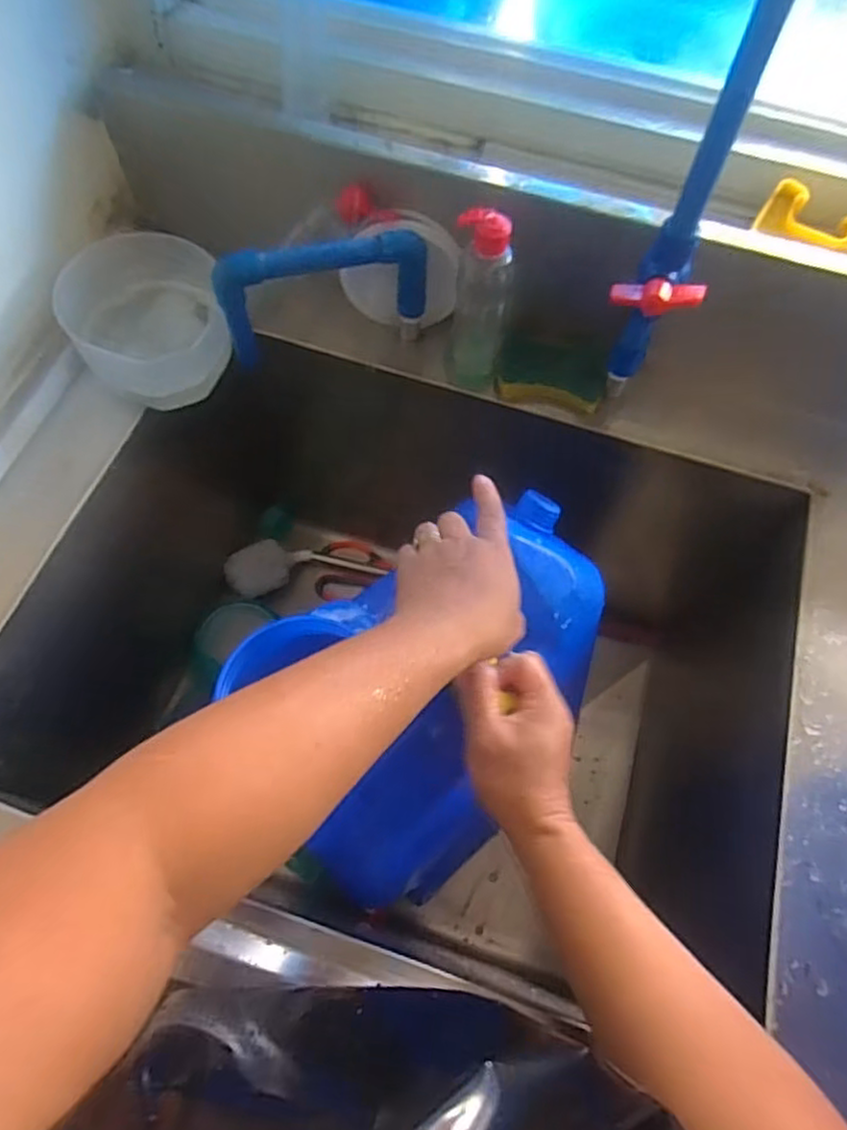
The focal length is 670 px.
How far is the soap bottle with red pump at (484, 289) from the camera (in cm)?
57.9
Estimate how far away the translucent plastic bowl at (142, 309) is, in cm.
60.2
